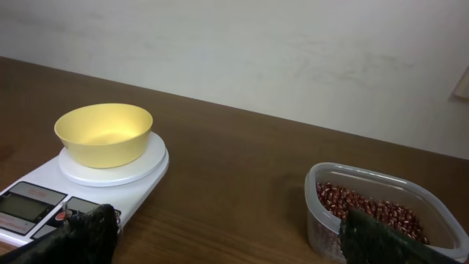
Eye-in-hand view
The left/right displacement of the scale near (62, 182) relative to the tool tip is 21.7 cm to the left.
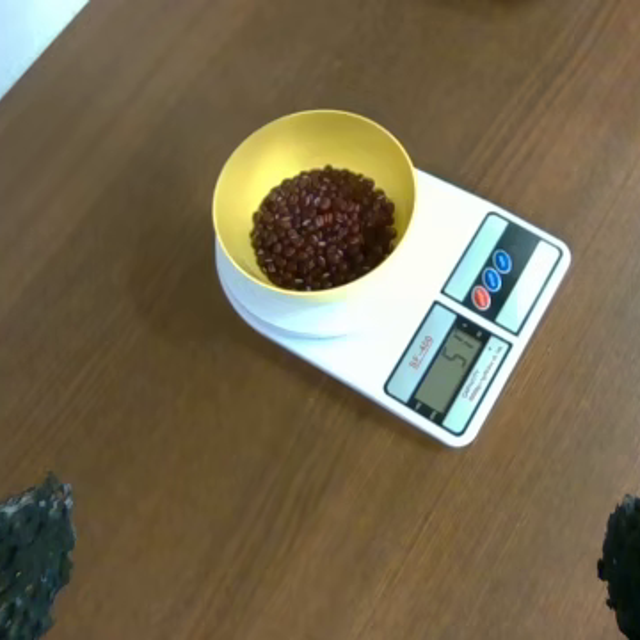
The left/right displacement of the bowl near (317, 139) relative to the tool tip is 1.9 cm to the left.
